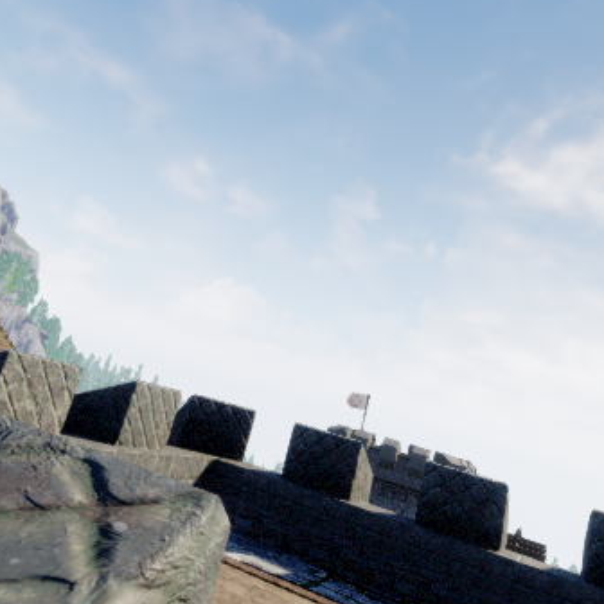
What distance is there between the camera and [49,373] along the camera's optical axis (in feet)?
25.6

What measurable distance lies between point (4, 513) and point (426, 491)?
9847 millimetres

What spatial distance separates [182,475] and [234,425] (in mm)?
1621

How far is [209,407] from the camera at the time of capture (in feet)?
38.8

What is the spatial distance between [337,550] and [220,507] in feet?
32.0

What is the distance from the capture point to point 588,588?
29.2 ft

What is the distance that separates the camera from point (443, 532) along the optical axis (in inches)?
395

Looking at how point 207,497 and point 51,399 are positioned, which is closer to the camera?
point 207,497

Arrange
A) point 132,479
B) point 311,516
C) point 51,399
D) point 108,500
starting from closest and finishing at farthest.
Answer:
point 108,500
point 132,479
point 51,399
point 311,516

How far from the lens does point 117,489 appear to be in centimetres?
126

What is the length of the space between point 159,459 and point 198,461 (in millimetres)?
1239

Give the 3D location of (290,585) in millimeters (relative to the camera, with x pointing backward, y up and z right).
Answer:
(-8638, -3743, -151)

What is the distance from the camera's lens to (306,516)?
10614 mm

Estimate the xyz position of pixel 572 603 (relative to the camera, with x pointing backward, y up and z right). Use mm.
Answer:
(-8940, -4132, 3834)

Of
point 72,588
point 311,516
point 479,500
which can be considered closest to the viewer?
point 72,588

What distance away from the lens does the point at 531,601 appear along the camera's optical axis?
9123 mm

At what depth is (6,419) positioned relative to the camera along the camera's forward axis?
4.99ft

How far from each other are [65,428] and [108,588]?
31.2ft

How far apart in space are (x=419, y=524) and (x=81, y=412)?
5786 mm

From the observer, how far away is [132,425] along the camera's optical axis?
9.58 metres

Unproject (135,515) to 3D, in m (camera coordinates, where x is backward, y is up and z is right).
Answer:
(-1.18, -0.39, -0.31)

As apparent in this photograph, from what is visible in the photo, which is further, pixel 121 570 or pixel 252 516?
pixel 252 516

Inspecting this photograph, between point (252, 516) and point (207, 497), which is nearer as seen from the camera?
point (207, 497)
